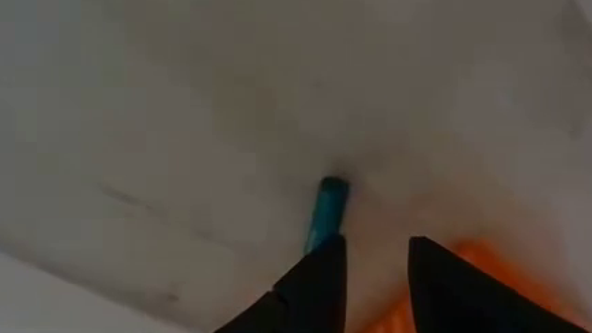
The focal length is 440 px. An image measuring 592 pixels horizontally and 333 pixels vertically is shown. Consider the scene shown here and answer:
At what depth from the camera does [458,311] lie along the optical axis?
7.1 centimetres

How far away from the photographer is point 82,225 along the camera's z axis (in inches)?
4.68

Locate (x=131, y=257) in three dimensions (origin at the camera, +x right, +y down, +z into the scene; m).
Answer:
(-0.044, 0.025, 0.125)

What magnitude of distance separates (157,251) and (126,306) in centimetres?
2.2

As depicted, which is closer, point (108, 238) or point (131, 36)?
point (131, 36)

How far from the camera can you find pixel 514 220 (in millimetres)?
131

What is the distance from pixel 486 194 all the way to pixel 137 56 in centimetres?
9.9

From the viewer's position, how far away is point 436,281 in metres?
0.081

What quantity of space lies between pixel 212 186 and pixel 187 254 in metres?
0.023

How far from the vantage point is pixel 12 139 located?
10.7 cm

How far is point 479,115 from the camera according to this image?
4.46 inches

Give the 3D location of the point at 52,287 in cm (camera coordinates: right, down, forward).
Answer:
(-6.6, 3.3, 12.7)

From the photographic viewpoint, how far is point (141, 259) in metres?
0.125

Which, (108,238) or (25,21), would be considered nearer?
(25,21)

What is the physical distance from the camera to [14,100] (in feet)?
0.339

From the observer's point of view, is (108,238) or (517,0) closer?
(517,0)

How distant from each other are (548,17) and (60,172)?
124mm
